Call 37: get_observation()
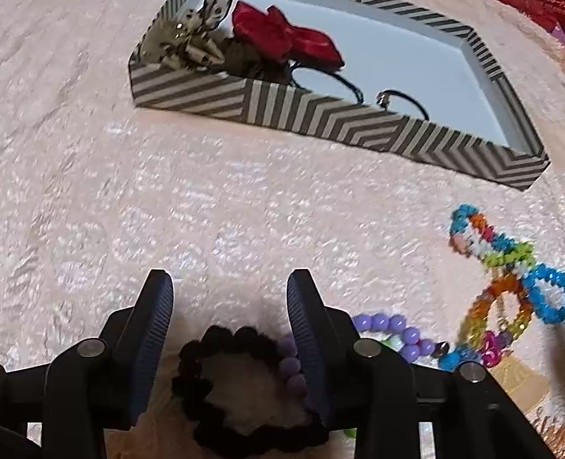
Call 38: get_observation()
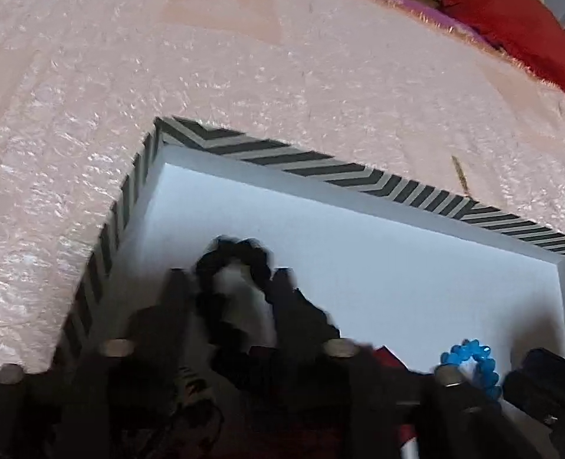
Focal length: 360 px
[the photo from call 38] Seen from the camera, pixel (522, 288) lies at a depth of nine inches.
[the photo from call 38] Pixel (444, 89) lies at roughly twelve inches from the camera.
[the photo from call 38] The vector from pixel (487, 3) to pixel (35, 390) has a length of thirty inches.
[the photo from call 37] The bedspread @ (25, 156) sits seven inches from the camera.
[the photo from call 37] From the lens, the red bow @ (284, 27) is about ten inches away.
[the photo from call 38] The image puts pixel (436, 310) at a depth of eight inches.
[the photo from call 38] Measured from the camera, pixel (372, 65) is twelve inches away.
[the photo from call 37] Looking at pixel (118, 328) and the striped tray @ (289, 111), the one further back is the striped tray @ (289, 111).
